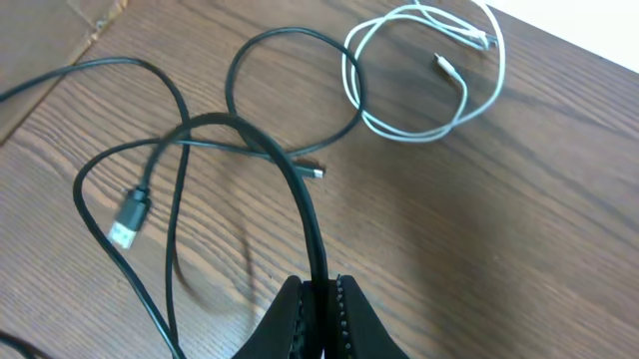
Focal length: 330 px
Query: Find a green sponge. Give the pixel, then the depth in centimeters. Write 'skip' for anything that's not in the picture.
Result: skip
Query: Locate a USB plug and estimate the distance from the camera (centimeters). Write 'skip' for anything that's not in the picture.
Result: (127, 216), 27 centimeters
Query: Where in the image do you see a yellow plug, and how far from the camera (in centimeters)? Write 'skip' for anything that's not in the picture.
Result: skip
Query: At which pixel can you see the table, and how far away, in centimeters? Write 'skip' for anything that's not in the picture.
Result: (98, 103), 30 centimeters
